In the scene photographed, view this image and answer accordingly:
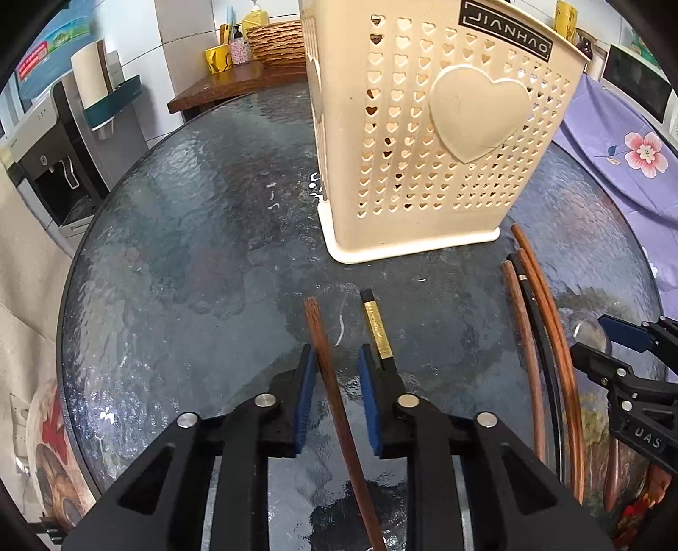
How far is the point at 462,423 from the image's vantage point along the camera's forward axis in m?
0.07

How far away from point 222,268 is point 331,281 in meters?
0.07

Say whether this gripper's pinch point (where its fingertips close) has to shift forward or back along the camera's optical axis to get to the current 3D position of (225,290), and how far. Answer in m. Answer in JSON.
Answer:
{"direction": "forward", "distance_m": 0.022}

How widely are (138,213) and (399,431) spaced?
283 millimetres

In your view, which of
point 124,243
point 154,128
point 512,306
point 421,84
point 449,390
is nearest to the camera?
point 421,84

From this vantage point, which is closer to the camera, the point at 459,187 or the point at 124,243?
the point at 459,187

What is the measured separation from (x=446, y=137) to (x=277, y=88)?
18.10 inches

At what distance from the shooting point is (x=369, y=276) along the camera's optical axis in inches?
6.18

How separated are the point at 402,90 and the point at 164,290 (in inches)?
7.14

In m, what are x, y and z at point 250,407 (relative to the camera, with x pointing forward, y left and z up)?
(0.069, 0.026, -0.037)

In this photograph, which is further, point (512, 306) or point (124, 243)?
point (124, 243)

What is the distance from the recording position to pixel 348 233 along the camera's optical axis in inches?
5.58

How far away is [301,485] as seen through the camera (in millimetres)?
96

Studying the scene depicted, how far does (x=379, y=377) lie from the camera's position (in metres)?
0.09

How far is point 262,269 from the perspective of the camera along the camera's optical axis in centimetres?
16.1

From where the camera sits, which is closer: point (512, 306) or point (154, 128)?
point (512, 306)

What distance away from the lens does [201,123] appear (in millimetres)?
310

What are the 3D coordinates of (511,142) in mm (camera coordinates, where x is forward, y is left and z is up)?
(96, -88, 73)

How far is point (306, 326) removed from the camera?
141mm

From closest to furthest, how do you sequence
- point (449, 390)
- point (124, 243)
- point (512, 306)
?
point (449, 390)
point (512, 306)
point (124, 243)

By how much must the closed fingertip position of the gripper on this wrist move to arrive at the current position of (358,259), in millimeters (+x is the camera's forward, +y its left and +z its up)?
(27, -12, 50)

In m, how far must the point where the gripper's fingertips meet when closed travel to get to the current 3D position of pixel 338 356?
0.002

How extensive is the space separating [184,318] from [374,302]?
0.12 metres

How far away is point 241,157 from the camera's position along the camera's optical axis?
0.24 m

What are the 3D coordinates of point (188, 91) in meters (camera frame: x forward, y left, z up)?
(0.486, 0.424, 0.546)

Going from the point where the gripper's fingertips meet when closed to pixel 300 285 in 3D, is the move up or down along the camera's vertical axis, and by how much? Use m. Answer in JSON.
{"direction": "up", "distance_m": 0.035}

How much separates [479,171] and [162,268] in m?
0.22
